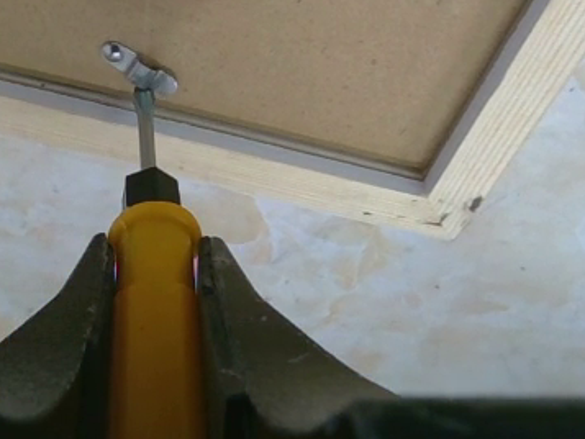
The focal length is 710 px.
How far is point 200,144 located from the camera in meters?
0.198

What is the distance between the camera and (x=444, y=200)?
8.27 inches

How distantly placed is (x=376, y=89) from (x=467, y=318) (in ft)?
0.386

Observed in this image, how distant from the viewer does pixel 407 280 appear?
0.876ft

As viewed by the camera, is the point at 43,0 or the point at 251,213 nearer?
the point at 43,0

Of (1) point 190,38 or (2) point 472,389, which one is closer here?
(1) point 190,38

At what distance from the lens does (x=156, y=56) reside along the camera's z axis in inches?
7.46

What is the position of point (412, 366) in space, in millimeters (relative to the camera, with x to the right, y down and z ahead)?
(46, 59, 304)

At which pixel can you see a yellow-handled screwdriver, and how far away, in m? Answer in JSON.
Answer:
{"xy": [154, 344], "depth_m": 0.107}

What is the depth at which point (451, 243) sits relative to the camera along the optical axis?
0.252 meters

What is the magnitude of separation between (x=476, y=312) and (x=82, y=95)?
16.5 centimetres

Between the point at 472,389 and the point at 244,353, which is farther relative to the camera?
the point at 472,389

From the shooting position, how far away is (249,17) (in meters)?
0.181

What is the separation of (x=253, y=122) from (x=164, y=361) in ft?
0.370

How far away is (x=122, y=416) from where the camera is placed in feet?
0.316

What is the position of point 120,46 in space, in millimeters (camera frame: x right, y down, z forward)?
(-47, -47, 187)

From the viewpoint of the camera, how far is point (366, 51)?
18.9 cm

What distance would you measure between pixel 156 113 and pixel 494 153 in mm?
92
